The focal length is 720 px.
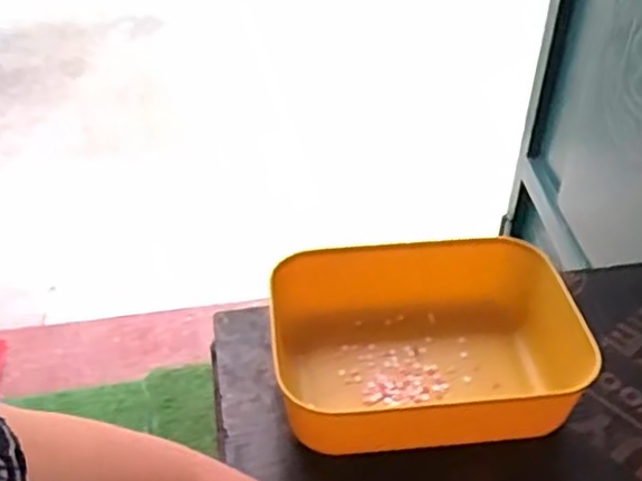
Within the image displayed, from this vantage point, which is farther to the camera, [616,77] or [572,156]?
[572,156]

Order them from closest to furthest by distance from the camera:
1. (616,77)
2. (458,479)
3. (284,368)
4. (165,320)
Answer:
(458,479), (284,368), (616,77), (165,320)

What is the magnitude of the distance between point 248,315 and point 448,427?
17.6 cm

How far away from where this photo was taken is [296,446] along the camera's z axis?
440 millimetres

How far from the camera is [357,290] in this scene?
1.687 ft

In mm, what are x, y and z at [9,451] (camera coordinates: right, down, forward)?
(-114, 77, 259)

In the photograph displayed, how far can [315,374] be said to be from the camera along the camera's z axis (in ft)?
1.58

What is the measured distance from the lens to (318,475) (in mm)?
429

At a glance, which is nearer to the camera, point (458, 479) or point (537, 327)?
point (458, 479)

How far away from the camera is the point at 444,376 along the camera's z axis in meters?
0.48

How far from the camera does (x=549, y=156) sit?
4.196 ft

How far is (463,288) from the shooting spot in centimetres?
51.8

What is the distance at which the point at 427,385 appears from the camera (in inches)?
18.73

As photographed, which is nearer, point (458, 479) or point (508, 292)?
point (458, 479)

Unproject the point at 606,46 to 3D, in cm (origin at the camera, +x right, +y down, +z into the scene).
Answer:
(40.6, -27.6, 103.3)

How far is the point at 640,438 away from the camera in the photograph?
0.45 m

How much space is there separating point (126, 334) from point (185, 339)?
13.8 centimetres

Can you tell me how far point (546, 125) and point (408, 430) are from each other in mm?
1010

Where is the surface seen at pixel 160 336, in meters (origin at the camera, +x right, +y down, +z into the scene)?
(-0.369, 0.220, 1.637)

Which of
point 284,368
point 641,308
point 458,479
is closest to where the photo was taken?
point 458,479

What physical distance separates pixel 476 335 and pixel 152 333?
4.117ft

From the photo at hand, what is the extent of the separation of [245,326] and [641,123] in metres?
0.70
